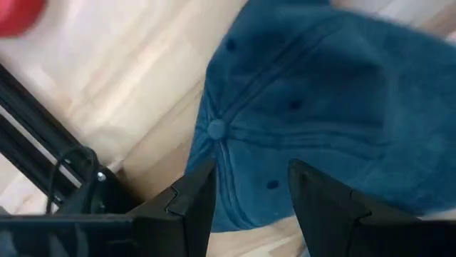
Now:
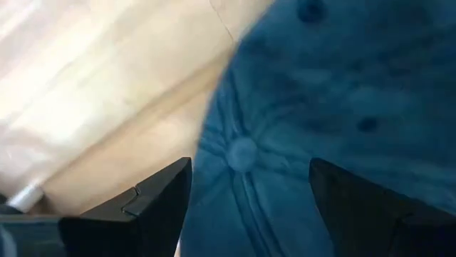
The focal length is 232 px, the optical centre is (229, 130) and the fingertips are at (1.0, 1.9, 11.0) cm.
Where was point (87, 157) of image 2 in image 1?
[143, 141]
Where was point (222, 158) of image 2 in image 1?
[205, 132]
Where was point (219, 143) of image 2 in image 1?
[204, 123]
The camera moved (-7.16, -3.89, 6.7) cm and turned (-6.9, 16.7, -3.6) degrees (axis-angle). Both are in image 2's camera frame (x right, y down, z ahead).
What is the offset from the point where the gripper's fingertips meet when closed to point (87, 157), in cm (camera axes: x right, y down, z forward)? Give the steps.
Same point in image 1: (143, 141)
Lens distortion: small
Without the rotation = (143, 141) rotated by (6.9, -16.7, 3.6) degrees = (54, 103)
Disparity in y = 103 − 157 = -54 px
Pixels from centre = 103 − 130 = -27 px
Depth = (focal length × move down − pixels from centre × move ahead) ÷ disparity = (232 × (-3.89) − (-27) × 6.7) ÷ (-54) = (-902.48 − (-180.9)) ÷ (-54) = -721.58 ÷ (-54) = 13.4 cm
Right of the camera = (x − centre x) × depth ÷ focal length = (87 − 229) × 13.4 ÷ 232 = -8.2 cm
Down from the camera = (y − centre y) × depth ÷ focal length = (157 − 130) × 13.4 ÷ 232 = 1.6 cm
Offset = (right, down, depth) − fingertips = (-8.2, 1.6, 13.4) − (1.0, 1.9, 11.0) = (-9.2, -0.3, 2.4) cm
Between the fingers? no
